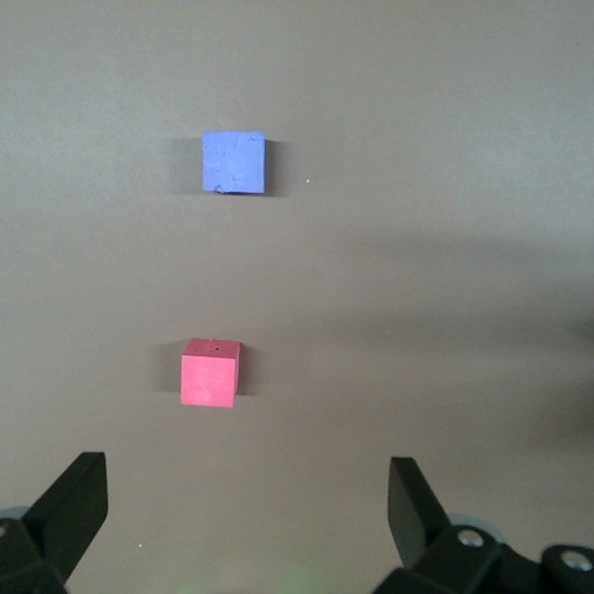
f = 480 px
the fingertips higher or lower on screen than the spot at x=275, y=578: Higher.
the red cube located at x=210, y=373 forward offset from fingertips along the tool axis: 36.8 centimetres.
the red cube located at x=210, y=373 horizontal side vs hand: Left.
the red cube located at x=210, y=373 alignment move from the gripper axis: Left: 6.6 centimetres, down: 4.9 centimetres.
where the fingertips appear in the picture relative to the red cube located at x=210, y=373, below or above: Below.
